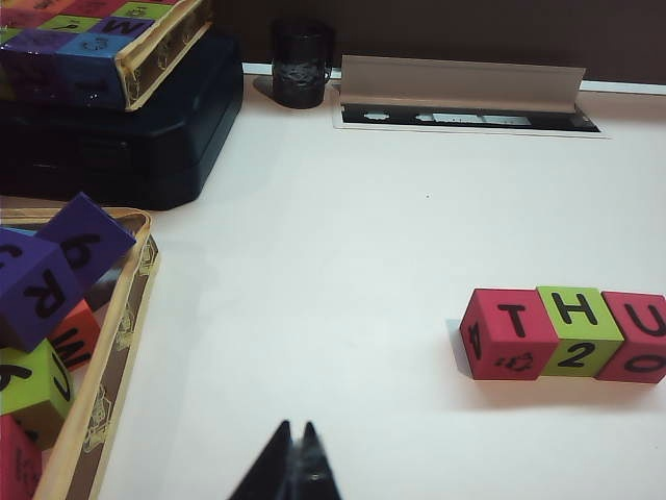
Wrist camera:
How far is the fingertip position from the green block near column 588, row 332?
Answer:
approx 0.316 m
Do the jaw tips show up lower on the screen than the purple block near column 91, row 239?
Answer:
Yes.
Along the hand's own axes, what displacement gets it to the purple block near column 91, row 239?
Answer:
Measured from the fingertips in the end effector's frame, the purple block near column 91, row 239 lies 0.174 m left, 0.079 m down and 0.238 m forward.
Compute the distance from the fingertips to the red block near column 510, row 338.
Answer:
Distance is 0.276 m.
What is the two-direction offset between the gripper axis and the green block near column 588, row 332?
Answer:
To line the gripper up with the green block near column 588, row 332 in its own frame, it should move 0.187 m right and 0.141 m down.
